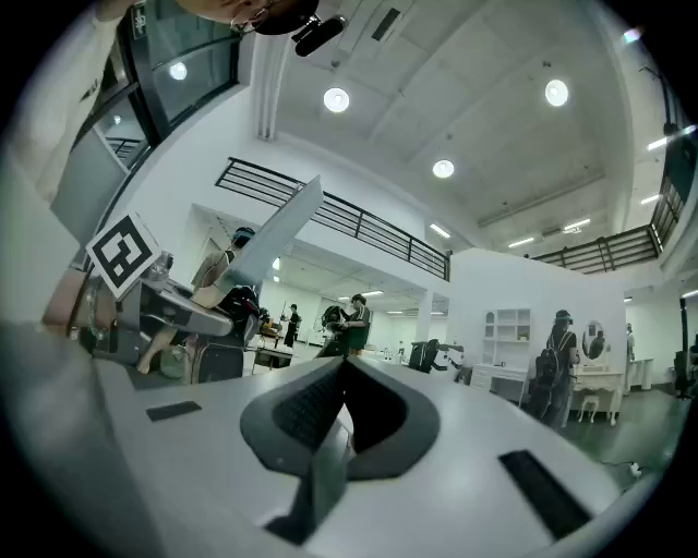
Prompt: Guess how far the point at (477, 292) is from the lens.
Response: Approx. 3.319 m

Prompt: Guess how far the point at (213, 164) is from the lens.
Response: Approx. 2.399 m

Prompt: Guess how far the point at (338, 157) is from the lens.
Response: Approx. 3.672 m

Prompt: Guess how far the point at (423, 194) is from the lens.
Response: Approx. 4.640 m

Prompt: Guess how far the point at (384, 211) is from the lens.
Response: Approx. 4.148 m

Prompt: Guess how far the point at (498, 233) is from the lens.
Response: Approx. 5.642 m

